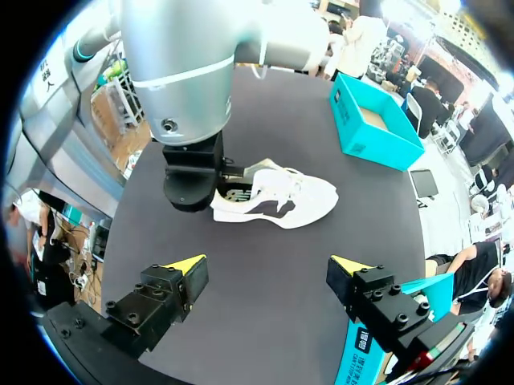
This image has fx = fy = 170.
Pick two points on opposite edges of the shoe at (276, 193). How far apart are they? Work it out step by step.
Real size ≈ 25.4 cm
Endpoints: (223, 188), (338, 200)
Size in the image = √((338 − 223)² + (200 − 188)²) = 116 px
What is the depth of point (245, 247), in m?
0.34
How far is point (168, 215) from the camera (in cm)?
35.2
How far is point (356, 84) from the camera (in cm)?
55.0
